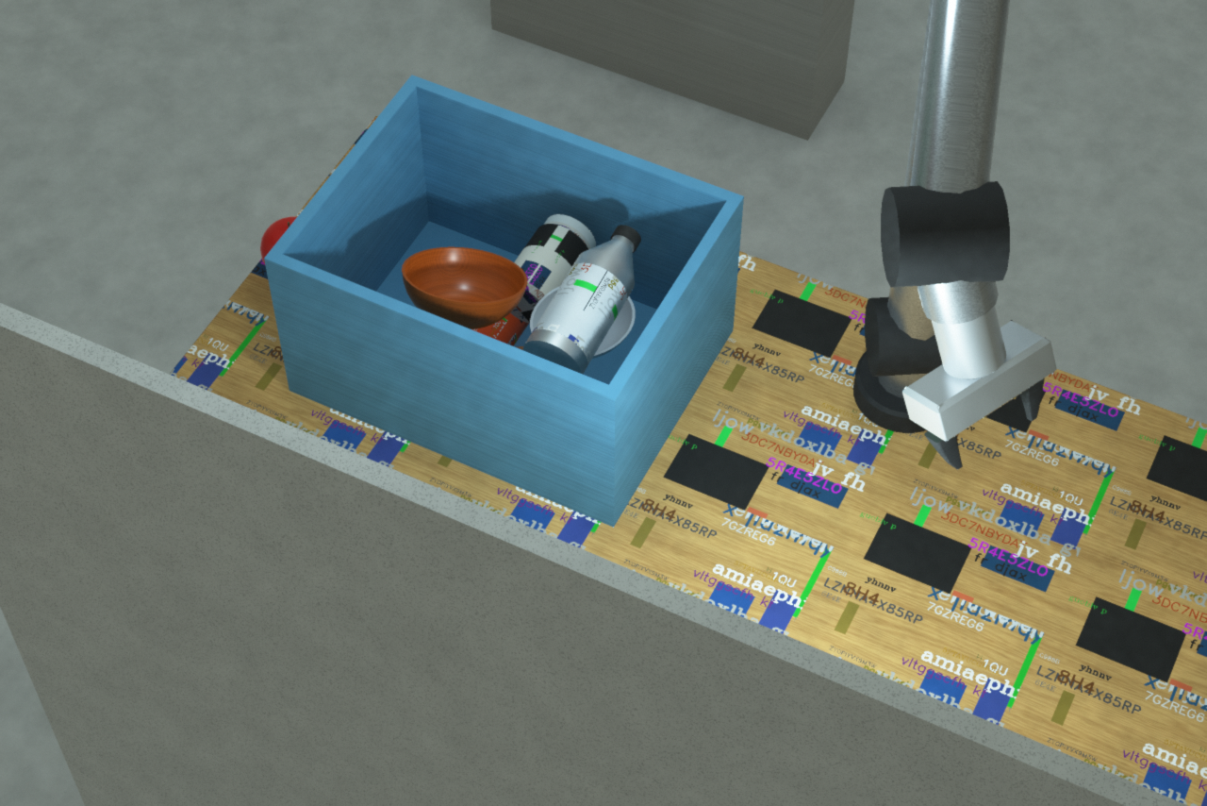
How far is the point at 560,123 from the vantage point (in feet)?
12.179

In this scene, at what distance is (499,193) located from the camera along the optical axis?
92.79 inches

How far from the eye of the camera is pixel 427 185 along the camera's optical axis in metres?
2.409

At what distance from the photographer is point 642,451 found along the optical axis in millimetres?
2194

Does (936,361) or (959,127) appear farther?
(936,361)

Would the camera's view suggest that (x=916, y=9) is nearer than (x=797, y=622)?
No

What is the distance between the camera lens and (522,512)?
221.1 centimetres

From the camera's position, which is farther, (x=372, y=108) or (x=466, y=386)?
(x=372, y=108)

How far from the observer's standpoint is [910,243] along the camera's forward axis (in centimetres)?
172.2

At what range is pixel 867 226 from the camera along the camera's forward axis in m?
3.563

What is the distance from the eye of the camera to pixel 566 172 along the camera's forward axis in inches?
89.55

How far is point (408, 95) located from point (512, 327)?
10.82 inches

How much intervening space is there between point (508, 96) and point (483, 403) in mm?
1702

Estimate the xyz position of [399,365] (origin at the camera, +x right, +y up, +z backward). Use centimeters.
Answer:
(-21.1, 3.8, -216.4)

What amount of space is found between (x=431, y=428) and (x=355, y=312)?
0.554ft

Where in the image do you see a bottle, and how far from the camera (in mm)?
(586,303), 2134 mm

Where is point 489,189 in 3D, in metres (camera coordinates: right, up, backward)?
(-0.128, 0.240, -2.360)

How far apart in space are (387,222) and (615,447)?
43.9 cm
